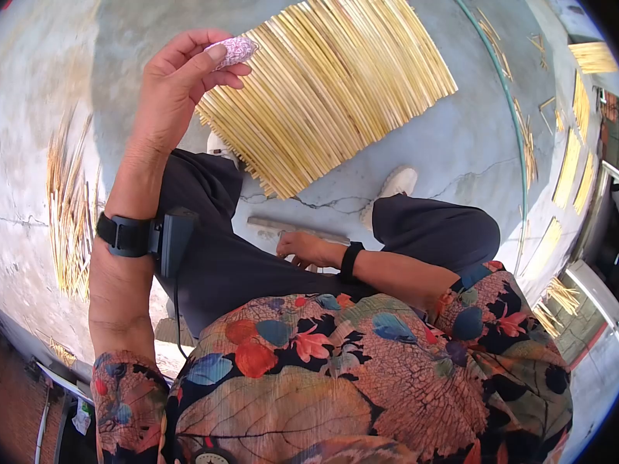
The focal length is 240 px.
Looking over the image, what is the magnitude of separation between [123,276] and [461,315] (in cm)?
32.4

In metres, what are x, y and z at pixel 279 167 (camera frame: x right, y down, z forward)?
(-0.075, -0.164, 0.589)

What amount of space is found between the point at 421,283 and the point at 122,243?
355 millimetres

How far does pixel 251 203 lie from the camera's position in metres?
0.69

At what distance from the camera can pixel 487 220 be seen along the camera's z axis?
358 mm

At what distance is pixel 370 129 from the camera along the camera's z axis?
23.01 inches

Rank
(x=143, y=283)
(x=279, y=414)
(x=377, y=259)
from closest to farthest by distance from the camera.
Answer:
(x=279, y=414)
(x=143, y=283)
(x=377, y=259)

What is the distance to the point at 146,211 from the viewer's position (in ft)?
0.59

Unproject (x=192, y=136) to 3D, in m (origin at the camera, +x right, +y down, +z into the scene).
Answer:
(-0.315, -0.262, 0.555)

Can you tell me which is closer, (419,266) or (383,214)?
(419,266)

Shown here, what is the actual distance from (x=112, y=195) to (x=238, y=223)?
53.2cm

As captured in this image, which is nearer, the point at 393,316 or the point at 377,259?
the point at 393,316

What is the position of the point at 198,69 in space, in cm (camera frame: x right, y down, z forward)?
(-8.2, -12.4, 13.6)

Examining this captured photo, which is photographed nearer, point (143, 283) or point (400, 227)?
point (143, 283)

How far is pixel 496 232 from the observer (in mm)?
339

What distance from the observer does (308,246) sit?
16.65 inches

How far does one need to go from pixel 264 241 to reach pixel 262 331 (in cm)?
56.1

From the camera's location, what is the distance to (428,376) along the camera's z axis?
0.12 metres

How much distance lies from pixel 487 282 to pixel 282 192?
1.794 feet

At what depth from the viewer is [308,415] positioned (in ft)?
0.41

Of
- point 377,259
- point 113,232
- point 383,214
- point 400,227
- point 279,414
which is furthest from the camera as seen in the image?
point 383,214

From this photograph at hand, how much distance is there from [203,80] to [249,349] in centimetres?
24.9

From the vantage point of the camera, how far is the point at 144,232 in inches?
7.22
